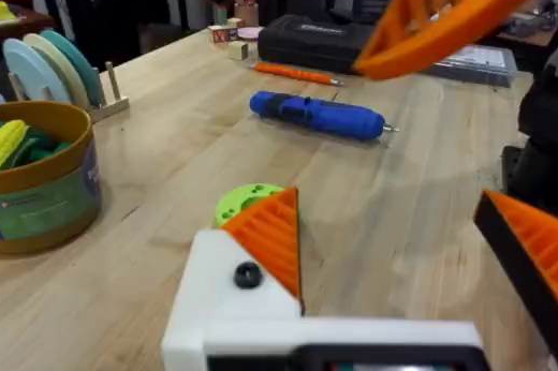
Query: Guess the length of the blue screwdriver at pixel (318,113).
Result: roughly 22.9cm
Query: What's the minimum gripper opening that fits around the blue screwdriver at pixel (318,113)?
Result: roughly 4.6cm
Query: I need to know which of the blue screwdriver at pixel (318,113) and the bucket at pixel (28,178) is farther from the camera.
Result: the blue screwdriver
Query: The blue screwdriver at pixel (318,113) from the bucket at pixel (28,178), distance?
Result: roughly 36.2cm
